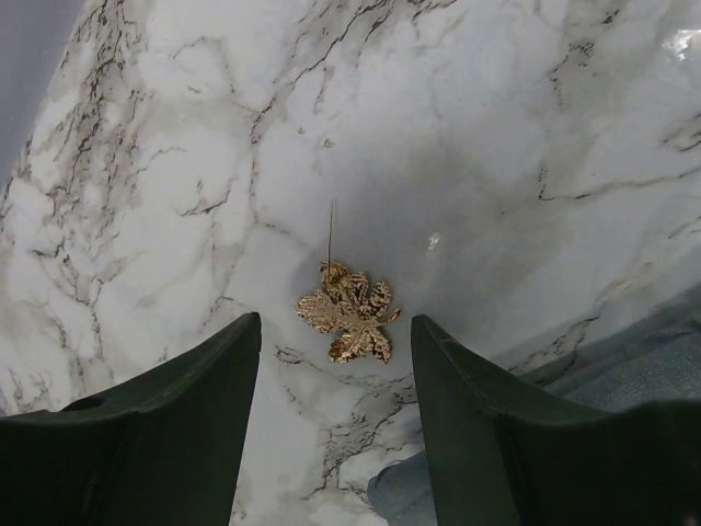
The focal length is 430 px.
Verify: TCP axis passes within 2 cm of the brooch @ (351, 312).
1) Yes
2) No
1
